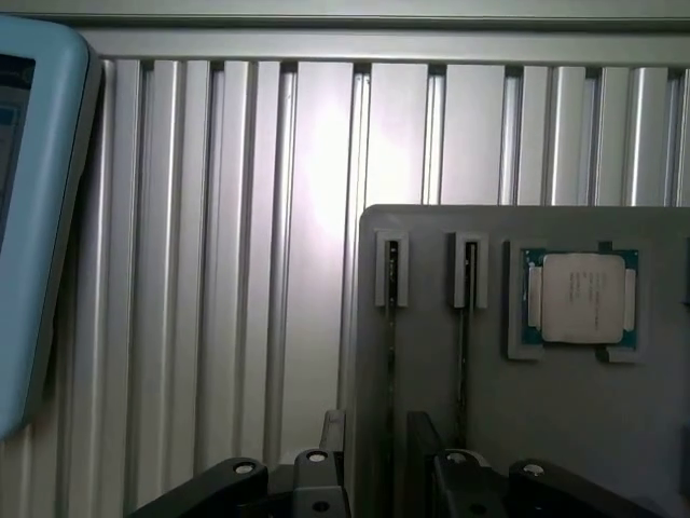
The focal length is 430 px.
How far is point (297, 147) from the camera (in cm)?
22.6
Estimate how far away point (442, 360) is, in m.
0.214
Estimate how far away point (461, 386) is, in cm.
21.2
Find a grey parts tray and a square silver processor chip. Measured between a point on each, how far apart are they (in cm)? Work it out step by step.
Grey parts tray: pixel (599, 410), depth ≈ 21.0 cm
Square silver processor chip: pixel (583, 285), depth ≈ 19.8 cm
Offset across the image ≈ 6.5 cm
Depth offset = 21.0 - 19.8 = 1.2 cm
Straight-line distance = √(offset across the image² + depth offset²) = √(6.5² + 1.2²) = 6.6 cm
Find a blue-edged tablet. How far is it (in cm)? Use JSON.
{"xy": [49, 65], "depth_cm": 19.8}
